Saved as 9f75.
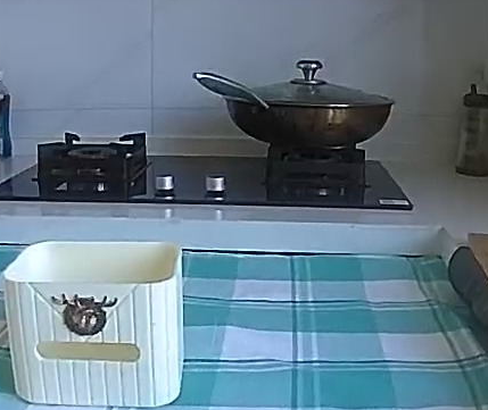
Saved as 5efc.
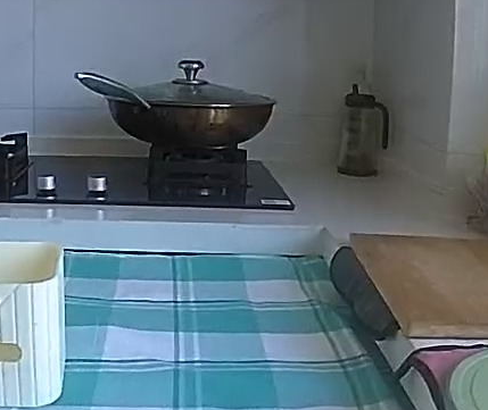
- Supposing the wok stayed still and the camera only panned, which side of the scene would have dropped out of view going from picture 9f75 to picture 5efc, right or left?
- Left
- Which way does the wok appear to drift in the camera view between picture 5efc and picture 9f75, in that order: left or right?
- Right
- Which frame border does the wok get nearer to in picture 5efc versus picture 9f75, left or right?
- Left
